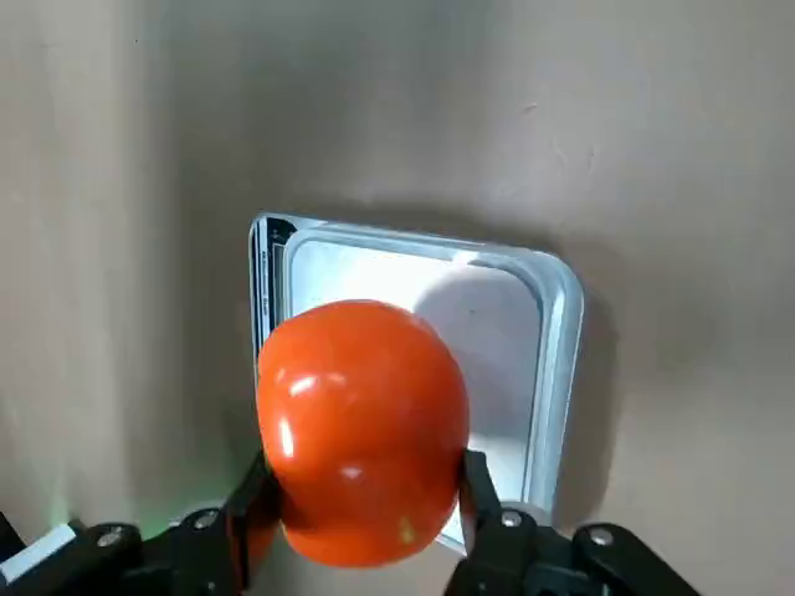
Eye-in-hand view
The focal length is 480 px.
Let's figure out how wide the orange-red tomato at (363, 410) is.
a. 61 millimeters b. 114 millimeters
a
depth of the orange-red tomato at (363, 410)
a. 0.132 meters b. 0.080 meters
a
